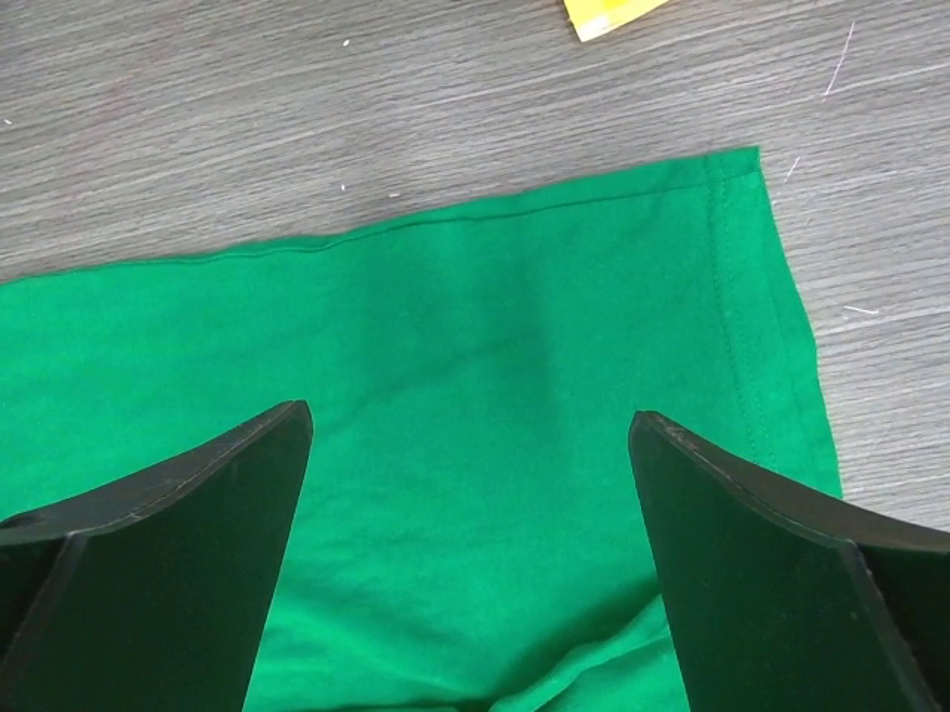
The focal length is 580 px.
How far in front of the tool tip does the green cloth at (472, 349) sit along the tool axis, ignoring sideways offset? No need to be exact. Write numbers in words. seven centimetres
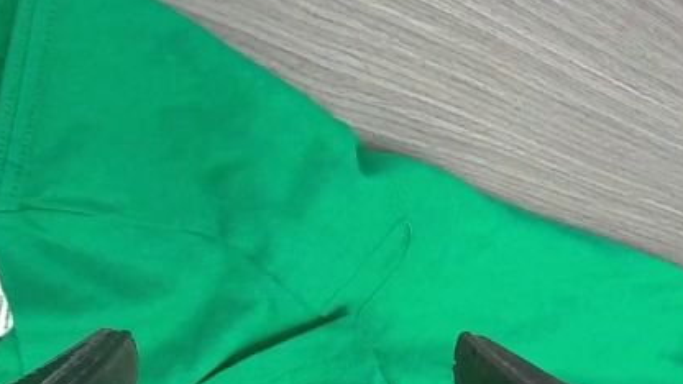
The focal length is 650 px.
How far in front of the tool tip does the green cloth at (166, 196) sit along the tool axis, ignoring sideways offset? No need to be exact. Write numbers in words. ten centimetres
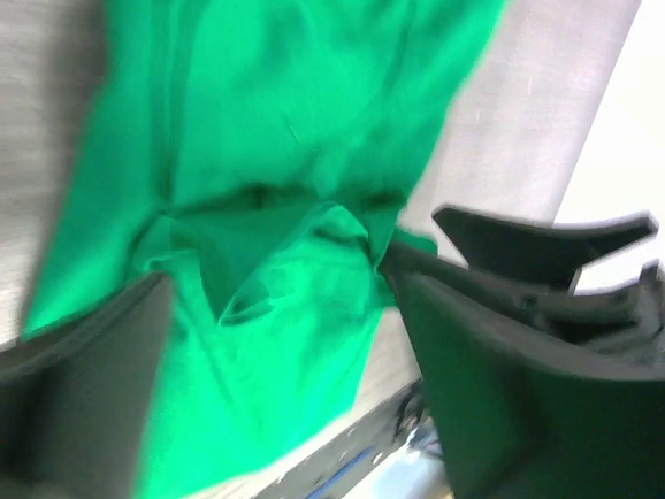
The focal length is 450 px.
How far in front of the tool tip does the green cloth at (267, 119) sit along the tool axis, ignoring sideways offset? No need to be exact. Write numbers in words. seven centimetres
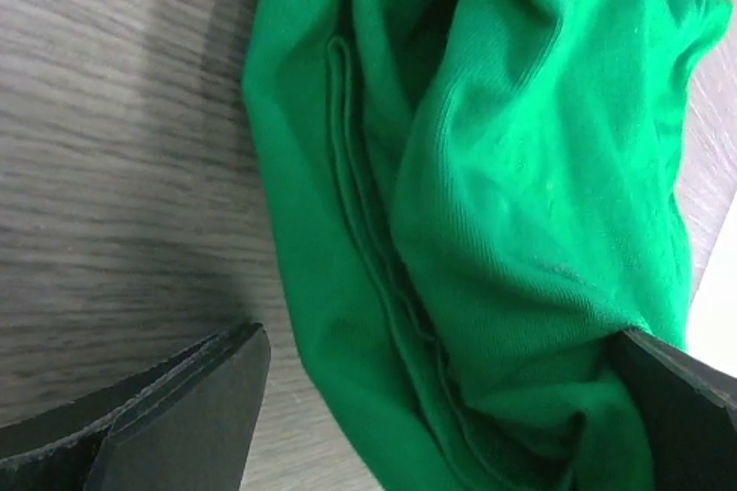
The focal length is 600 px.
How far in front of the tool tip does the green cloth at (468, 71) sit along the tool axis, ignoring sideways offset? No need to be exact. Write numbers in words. three centimetres
